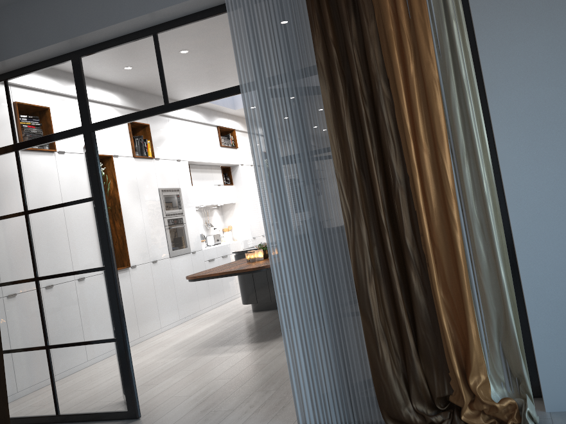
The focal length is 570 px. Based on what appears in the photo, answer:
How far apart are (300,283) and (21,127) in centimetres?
255

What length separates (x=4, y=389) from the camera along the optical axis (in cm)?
395

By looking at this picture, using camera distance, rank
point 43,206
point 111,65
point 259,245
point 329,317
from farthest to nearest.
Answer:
1. point 259,245
2. point 43,206
3. point 111,65
4. point 329,317

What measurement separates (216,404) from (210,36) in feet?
8.48

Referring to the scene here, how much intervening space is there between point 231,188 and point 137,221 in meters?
3.54

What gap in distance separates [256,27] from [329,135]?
859mm

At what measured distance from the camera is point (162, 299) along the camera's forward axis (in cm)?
783

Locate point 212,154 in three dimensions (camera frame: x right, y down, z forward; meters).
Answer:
(-1.23, -1.01, 9.94)

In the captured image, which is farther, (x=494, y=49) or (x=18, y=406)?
(x=18, y=406)

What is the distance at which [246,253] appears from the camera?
666cm

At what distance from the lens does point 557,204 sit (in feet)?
9.58

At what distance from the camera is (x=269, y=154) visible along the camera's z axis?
3423 mm

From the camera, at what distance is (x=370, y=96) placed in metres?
3.15

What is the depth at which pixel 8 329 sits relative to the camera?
4.51m

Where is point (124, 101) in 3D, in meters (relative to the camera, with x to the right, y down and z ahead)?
(-1.13, -0.79, 4.05)

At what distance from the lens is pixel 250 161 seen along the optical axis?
1148 centimetres

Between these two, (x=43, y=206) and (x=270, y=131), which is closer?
(x=270, y=131)

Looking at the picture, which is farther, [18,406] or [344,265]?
[18,406]

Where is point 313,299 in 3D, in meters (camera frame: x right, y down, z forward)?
(0.18, 0.51, 3.34)

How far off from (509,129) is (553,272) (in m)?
0.78

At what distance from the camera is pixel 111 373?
4.19 meters

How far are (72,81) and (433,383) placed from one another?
10.6 feet

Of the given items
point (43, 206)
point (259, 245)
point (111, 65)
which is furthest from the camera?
point (259, 245)
